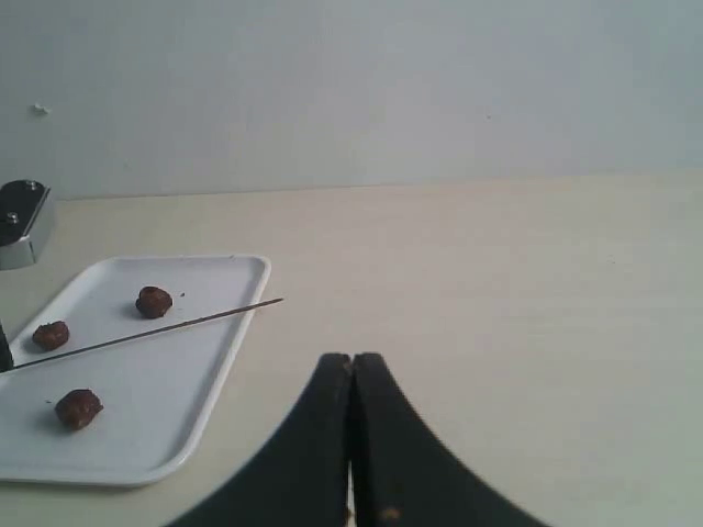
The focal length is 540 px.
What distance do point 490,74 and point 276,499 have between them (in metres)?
0.601

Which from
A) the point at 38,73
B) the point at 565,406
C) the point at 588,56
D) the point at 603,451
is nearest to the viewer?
the point at 603,451

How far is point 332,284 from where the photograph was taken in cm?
50.7

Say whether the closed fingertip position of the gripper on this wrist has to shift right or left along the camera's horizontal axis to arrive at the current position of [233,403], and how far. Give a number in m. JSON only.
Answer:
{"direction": "left", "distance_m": 0.083}

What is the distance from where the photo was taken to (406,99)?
0.626 meters

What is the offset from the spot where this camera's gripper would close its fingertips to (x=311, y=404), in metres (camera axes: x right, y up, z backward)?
(-0.006, 0.004, 0.028)

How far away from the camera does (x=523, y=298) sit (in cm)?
46.5

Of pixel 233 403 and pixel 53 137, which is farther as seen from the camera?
pixel 53 137

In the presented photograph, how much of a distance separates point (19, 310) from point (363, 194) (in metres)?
0.383

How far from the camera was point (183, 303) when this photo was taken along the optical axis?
49.8 centimetres

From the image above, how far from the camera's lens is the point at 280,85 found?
2.072ft

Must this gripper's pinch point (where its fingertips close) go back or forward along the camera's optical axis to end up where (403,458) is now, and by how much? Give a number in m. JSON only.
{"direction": "back", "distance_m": 0.044}

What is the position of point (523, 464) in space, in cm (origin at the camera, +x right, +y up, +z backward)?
(10.4, -13.4, -32.8)

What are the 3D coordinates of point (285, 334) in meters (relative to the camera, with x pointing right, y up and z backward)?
(-0.054, -0.076, -0.450)

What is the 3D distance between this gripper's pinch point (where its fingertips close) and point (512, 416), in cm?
27.5

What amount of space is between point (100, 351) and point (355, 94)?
0.382 meters

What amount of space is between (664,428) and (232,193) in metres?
0.537

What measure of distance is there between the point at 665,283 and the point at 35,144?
2.403ft

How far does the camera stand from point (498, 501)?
66mm

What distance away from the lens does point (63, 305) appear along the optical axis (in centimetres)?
51.0

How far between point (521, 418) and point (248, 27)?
1.588 ft

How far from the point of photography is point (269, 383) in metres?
0.403

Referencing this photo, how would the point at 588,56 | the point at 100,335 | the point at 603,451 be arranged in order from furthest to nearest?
the point at 588,56, the point at 100,335, the point at 603,451

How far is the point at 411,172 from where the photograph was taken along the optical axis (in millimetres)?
674

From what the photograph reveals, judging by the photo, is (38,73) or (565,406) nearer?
(565,406)

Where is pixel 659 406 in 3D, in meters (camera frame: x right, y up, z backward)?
(0.202, -0.107, -0.357)

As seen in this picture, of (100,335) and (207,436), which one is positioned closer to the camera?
(207,436)
